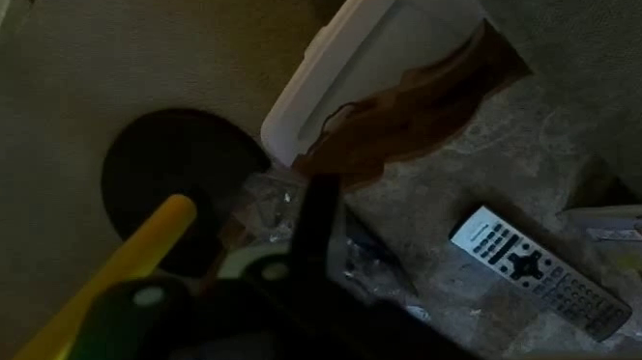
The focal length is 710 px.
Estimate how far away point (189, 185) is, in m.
1.308
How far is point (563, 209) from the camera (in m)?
0.676
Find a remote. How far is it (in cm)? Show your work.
Pixel: (488, 236)
Edge pixels: (464, 221), (619, 327)
Size in the image = √((619 - 464)² + (327 - 221)²) = 188 px
Actual size ≈ 19.1 cm
Distance from the camera = focal length × actual size / size in the image = 710 × 19.1 / 188 = 72.1 cm
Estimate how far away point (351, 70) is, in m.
1.063
